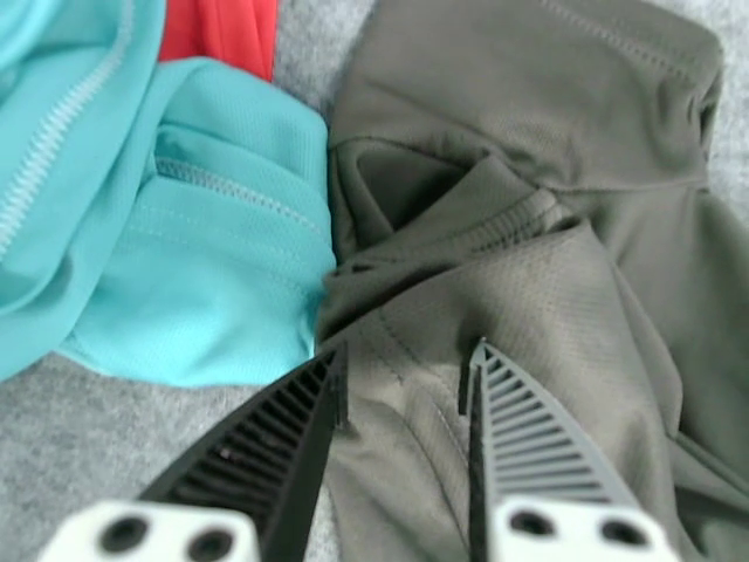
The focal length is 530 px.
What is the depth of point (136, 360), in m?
0.139
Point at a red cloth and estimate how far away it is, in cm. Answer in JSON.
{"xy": [232, 32], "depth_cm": 15.5}
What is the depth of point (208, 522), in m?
0.072
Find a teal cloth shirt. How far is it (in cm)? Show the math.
Location: (167, 254)
Edges: (167, 64), (167, 383)
Span in the image = 383 - 64 = 319 px
Real span ≈ 8.2 cm
Depth = focal length * real span / span in the image = 530 * 8.2 / 319 = 13.6 cm
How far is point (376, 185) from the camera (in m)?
0.159
